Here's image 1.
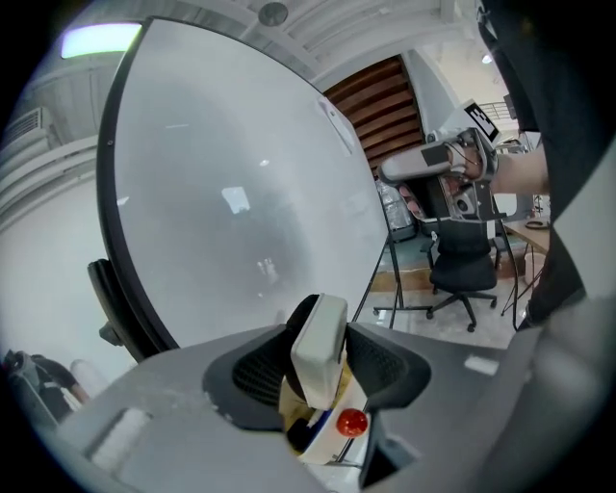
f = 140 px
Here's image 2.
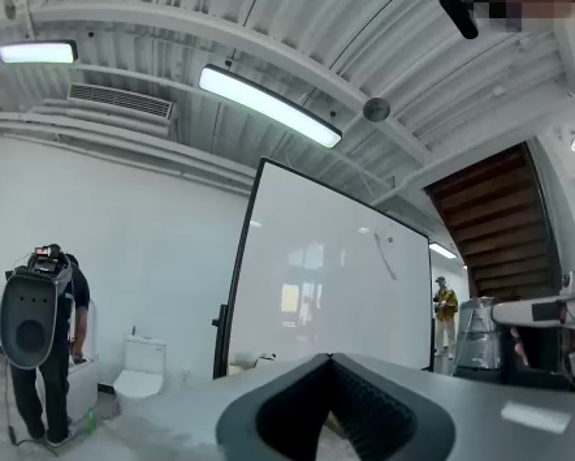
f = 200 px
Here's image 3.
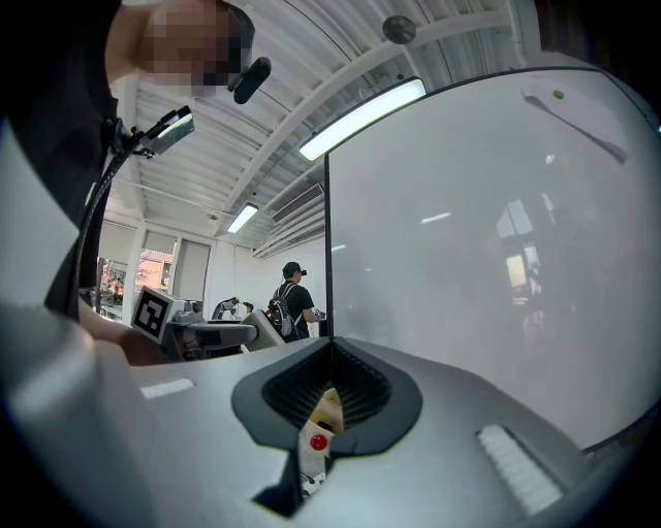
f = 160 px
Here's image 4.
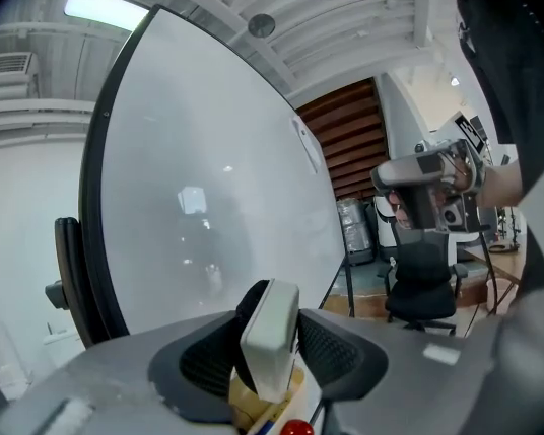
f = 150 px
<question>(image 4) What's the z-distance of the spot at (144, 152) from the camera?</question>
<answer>Its depth is about 5.1 inches.</answer>
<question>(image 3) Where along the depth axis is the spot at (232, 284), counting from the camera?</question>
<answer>144.6 inches, roughly.</answer>
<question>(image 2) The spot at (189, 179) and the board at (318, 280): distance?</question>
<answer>Best guess: 88.6 inches.</answer>
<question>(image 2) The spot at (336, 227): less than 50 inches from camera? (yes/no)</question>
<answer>yes</answer>
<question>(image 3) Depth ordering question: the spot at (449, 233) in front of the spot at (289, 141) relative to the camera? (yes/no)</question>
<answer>yes</answer>
